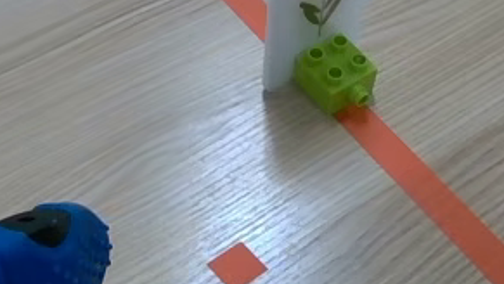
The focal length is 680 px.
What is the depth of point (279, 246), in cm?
32.2
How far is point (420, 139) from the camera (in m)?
0.36
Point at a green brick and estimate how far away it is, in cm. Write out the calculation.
Location: (336, 75)
Edge pixels: (310, 49), (367, 105)
Apparent size = √((367 - 310)² + (105 - 49)²) = 80 px
Real size ≈ 4.2 cm
Depth = focal length · real size / apparent size = 680 · 4.2 / 80 = 35.7 cm
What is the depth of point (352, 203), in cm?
33.7
